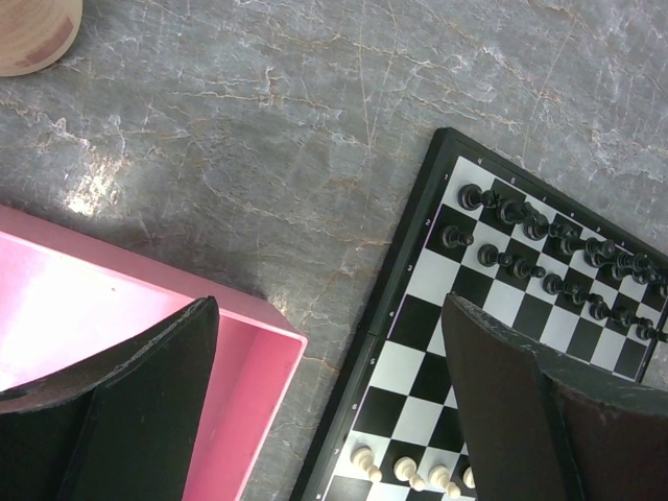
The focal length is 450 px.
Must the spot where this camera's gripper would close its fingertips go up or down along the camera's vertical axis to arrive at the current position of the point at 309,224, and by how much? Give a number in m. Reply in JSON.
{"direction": "up", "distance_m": 0.035}

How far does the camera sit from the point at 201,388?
129 mm

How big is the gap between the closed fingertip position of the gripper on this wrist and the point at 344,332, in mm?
154

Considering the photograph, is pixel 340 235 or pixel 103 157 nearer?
pixel 103 157

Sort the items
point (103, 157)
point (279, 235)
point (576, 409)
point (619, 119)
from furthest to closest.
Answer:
point (619, 119) > point (279, 235) > point (103, 157) > point (576, 409)

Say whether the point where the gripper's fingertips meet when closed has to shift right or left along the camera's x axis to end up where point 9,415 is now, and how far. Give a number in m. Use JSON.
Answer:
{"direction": "left", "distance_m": 0.037}

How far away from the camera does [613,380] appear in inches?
3.28

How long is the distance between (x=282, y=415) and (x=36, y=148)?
207mm

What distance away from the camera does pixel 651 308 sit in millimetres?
383

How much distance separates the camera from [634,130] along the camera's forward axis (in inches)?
14.48

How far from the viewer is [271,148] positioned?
0.26 meters

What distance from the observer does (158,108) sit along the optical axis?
0.24 m

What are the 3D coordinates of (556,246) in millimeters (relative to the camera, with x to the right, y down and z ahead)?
(165, -3, 331)

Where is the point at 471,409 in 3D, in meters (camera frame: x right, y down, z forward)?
(0.037, 0.043, 0.120)

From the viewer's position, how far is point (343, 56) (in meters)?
0.27

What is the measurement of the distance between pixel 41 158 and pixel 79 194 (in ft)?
0.08

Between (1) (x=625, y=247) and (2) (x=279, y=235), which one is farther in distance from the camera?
(1) (x=625, y=247)

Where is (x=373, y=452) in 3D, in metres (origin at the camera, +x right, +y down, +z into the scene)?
(0.026, 0.135, 0.300)

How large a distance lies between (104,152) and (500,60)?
26.0cm

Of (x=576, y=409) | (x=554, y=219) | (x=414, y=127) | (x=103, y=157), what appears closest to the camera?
(x=576, y=409)

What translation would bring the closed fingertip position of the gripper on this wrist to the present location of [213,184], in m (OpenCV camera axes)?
(-0.067, -0.056, 0.106)

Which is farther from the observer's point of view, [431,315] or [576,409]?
[431,315]

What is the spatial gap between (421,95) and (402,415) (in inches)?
8.42

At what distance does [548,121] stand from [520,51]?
0.182 feet

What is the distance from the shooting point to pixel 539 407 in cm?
8.3

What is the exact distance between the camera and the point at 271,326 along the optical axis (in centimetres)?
20.2

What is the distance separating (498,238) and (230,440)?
215 mm
